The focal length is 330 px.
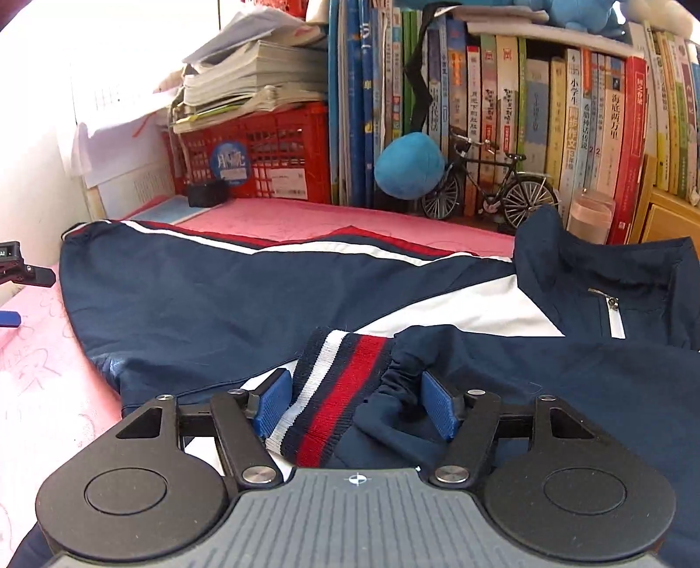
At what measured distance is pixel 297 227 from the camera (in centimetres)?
35.8

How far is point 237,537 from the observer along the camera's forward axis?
3.9cm

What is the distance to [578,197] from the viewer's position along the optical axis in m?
0.28

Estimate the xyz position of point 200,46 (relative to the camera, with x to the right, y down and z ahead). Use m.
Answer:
(-0.226, -0.365, 0.321)

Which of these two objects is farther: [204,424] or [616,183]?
[616,183]

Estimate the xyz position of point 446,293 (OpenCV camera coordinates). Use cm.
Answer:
(5.7, -0.5, 20.7)

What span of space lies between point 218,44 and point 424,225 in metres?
0.38

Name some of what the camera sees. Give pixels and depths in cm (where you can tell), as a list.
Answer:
- blue ball [409, 164]: 31.2 cm
- model bicycle [490, 188]: 33.2 cm
- pink cup [591, 214]: 26.2 cm
- pink cloth [48, 393]
- navy jacket [197, 297]: 23.9 cm

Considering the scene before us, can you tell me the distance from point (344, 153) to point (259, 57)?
0.16 metres

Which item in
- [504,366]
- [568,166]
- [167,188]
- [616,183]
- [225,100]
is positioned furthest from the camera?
[167,188]

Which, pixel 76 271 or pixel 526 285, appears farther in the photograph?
pixel 76 271

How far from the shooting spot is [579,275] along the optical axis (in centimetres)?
23.7

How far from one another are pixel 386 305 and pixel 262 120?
0.33 meters

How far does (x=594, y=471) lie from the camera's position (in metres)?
0.05

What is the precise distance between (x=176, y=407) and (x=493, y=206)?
355mm

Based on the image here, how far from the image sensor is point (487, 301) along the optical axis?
0.20 meters

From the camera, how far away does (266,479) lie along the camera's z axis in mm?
56

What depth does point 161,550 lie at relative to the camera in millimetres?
32
